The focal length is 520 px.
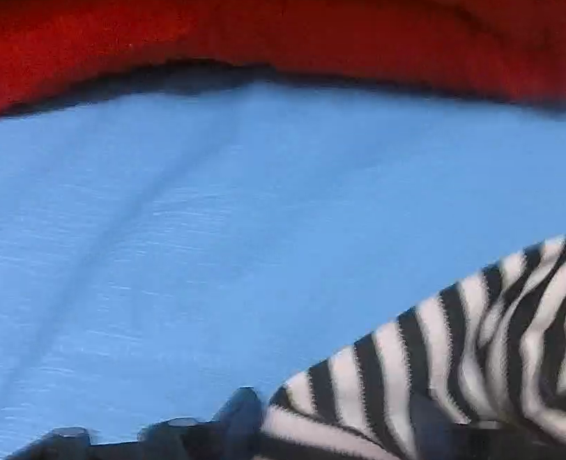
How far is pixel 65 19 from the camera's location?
224mm

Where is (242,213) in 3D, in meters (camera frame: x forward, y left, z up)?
(0.214, 0.017, 0.007)

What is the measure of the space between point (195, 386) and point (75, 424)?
0.144 feet

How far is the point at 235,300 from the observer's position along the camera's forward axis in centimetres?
18.7

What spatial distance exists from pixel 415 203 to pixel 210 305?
97mm

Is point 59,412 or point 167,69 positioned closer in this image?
point 59,412

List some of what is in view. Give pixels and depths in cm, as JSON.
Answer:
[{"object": "hood", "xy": [563, 339], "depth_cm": 13.4}]

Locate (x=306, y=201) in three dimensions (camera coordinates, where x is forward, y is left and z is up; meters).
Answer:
(0.218, -0.010, 0.012)

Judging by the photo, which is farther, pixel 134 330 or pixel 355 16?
pixel 355 16

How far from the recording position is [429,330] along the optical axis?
5.97 inches

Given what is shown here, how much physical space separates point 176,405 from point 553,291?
12.6 cm

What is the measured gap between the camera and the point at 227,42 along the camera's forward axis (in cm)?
24.1

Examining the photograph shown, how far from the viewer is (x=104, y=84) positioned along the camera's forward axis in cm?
27.6

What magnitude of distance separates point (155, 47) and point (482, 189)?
17.0 cm

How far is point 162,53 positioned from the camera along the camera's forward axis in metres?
0.245

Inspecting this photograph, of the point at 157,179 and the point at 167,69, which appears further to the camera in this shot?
the point at 167,69

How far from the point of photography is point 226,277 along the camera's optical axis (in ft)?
0.635

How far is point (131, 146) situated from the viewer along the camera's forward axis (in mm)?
243
